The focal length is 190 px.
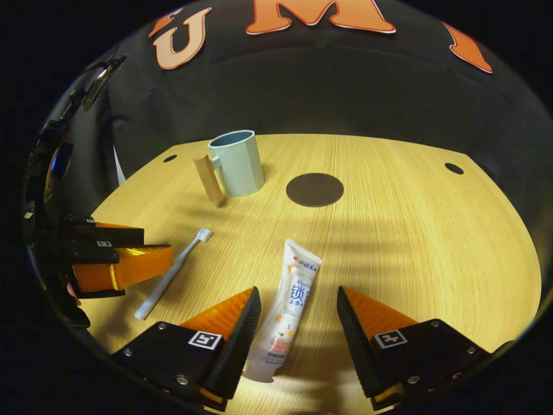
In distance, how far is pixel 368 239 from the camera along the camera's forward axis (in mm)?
195

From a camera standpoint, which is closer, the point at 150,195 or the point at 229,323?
the point at 229,323

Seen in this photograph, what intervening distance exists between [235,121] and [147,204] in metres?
0.381

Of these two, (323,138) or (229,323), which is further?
(323,138)

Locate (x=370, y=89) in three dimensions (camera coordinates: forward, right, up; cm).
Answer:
(31.4, 21.0, 32.3)

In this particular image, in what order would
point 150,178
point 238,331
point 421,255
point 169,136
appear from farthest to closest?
1. point 169,136
2. point 150,178
3. point 421,255
4. point 238,331

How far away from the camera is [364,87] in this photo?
1.039 ft

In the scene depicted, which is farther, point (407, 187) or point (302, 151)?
point (302, 151)

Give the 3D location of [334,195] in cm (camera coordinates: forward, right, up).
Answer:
(26.4, 8.4, 2.0)

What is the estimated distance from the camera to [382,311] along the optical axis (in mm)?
84

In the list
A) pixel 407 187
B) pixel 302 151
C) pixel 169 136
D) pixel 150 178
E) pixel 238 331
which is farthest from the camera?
pixel 169 136

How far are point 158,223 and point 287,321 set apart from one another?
28.3 centimetres

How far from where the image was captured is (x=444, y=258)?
0.143 m

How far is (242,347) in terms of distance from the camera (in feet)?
0.246

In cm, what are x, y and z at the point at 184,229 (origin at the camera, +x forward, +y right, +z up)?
(26.1, -14.4, -3.6)

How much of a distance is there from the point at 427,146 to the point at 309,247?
1.573ft

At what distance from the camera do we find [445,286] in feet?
0.389

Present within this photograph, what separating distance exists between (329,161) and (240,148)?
19.1cm

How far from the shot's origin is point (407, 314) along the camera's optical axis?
114mm

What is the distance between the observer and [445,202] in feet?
0.686

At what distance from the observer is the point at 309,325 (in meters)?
0.133

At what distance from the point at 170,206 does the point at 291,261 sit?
0.270 metres

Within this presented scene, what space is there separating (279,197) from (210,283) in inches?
6.66
